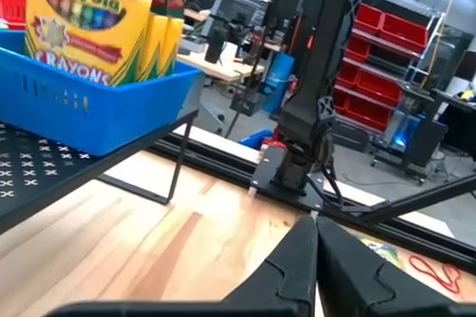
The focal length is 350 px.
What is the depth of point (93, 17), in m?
0.250
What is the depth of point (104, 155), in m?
0.254
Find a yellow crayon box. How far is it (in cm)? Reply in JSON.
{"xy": [88, 16], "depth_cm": 24.9}
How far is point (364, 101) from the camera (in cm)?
404.9
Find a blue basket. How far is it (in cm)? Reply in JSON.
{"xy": [92, 116], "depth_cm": 22.8}
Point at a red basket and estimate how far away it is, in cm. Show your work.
Position in the image: (405, 32)
Endpoints: (382, 25), (427, 42)
Span in pixels = sqrt((427 - 382)**2 + (42 - 25)**2) = 48 px
True span ~ 51.4 cm
Depth = focal length * true span / span in pixels = 350 * 51.4 / 48 = 374.8 cm
